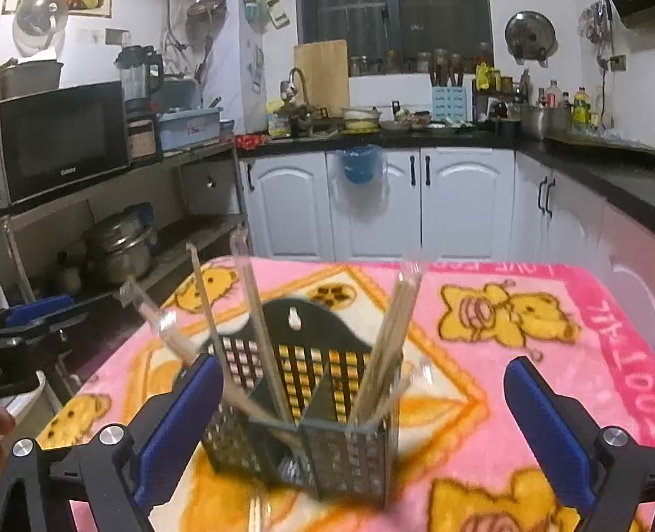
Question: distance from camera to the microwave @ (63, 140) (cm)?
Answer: Roughly 71.6 centimeters

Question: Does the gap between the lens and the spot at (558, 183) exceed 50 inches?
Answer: No

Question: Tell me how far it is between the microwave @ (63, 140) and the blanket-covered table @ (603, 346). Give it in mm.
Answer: Roughly 1194 millimeters

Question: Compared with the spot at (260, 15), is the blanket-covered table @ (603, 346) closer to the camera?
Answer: Yes

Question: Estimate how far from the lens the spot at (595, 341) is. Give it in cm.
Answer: Roughly 38.2 centimeters

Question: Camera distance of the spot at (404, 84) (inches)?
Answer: Roughly 71.4 inches

